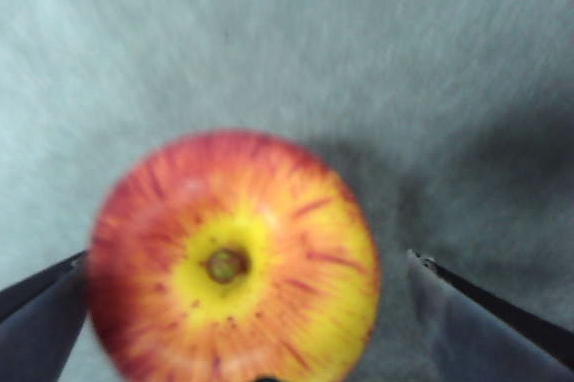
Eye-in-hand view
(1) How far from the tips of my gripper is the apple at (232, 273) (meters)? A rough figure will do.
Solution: 0.04 m
